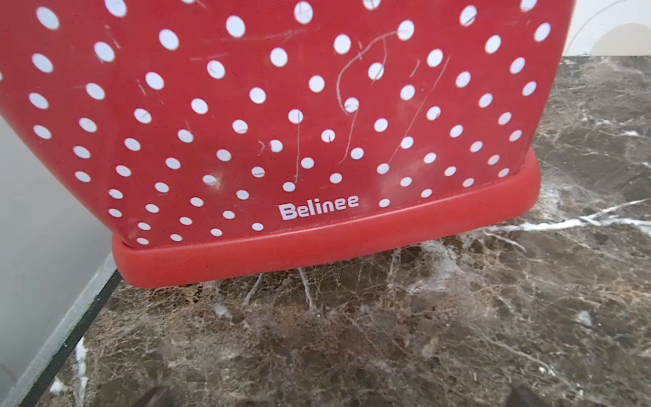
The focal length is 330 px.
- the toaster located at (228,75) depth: 128 mm
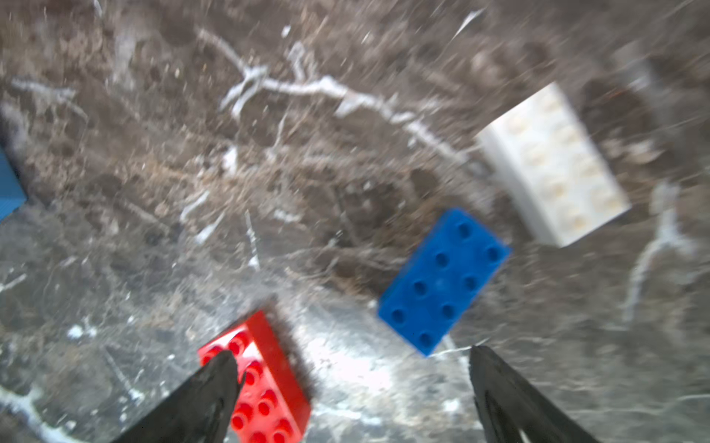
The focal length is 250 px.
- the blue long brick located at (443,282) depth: 118 mm
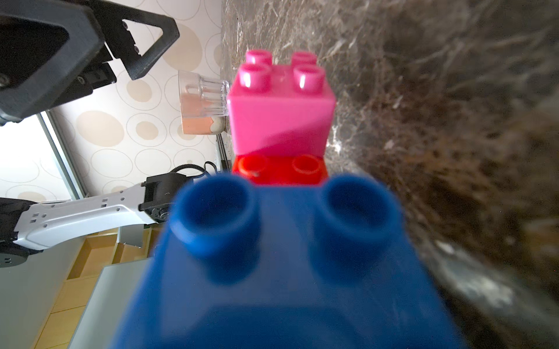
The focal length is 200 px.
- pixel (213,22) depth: 519 mm
